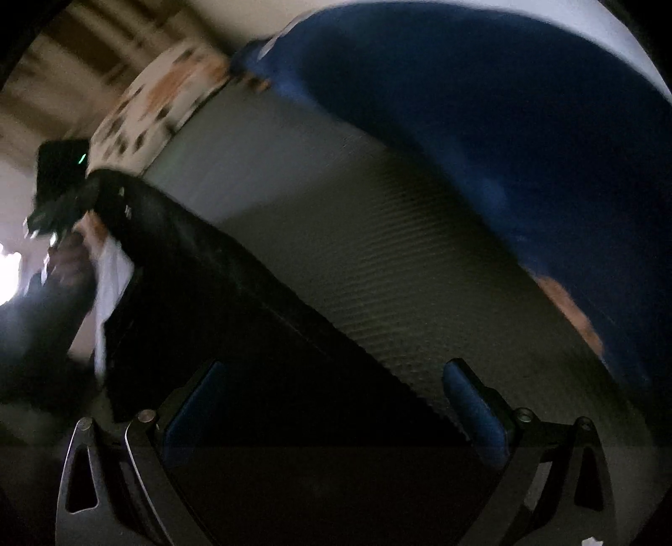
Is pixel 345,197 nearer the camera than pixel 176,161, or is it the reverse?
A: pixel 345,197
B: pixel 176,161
A: pixel 345,197
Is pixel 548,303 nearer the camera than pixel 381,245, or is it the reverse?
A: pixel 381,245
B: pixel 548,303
B: pixel 548,303
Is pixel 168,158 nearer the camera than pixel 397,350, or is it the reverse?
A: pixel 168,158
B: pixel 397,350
B: pixel 397,350
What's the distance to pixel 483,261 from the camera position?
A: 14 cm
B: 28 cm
A: 14 cm
